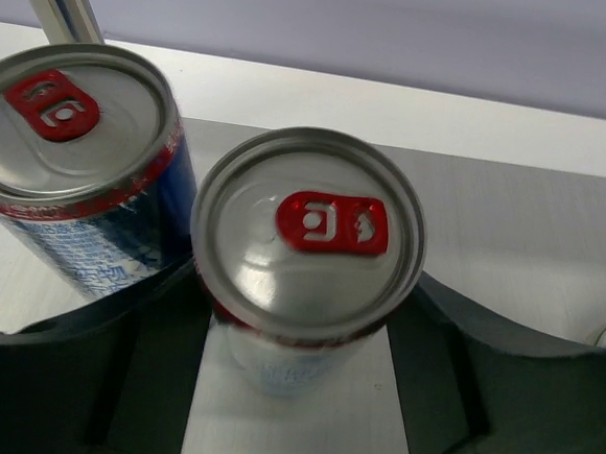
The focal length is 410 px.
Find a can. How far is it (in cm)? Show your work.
Pixel: (308, 228)
Opposite edges: (218, 162), (376, 330)
Apparent span = √((376 - 218)² + (330 - 162)²) = 231 px
True span ≈ 5.2 cm
Distance = focal length · true span / apparent span = 410 · 5.2 / 231 = 9.2 cm
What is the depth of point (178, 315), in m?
0.10
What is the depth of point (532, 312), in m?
0.23
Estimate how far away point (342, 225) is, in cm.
9.2
